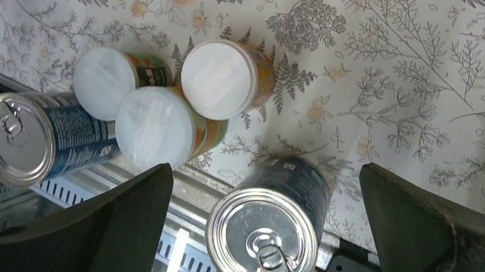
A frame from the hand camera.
Distance from the fingertips to the tin at (263,231): 11.0 centimeters.
The approach depth from the fingertips to the plastic lid at (218,78) is about 12.0 centimeters.
The lateral offset of the plastic lid at (218,78) from the gripper fingertips is 4.0 centimeters to the left.
